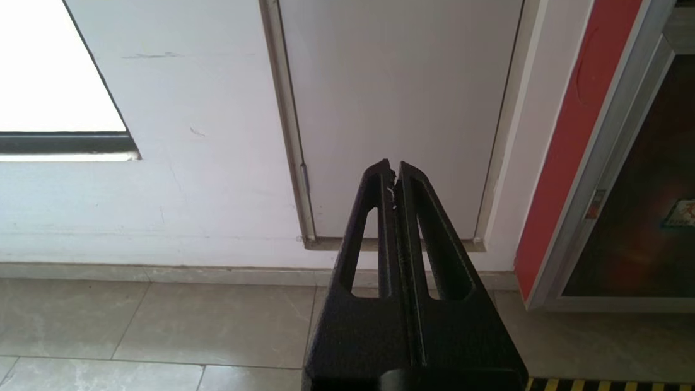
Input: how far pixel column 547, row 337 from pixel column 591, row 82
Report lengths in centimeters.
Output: approx. 80.8 centimetres
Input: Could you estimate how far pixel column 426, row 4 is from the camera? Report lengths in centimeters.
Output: approx. 84.1 centimetres
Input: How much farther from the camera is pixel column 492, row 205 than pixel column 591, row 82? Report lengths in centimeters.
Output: approx. 38.0 centimetres
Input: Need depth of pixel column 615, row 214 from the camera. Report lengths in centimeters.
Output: approx. 89.8 centimetres
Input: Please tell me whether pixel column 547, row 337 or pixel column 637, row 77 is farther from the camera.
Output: pixel column 547, row 337
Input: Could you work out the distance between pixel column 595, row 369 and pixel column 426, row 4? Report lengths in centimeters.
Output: approx. 110.6 centimetres
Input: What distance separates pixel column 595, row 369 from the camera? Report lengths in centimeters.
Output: approx. 116.4 centimetres
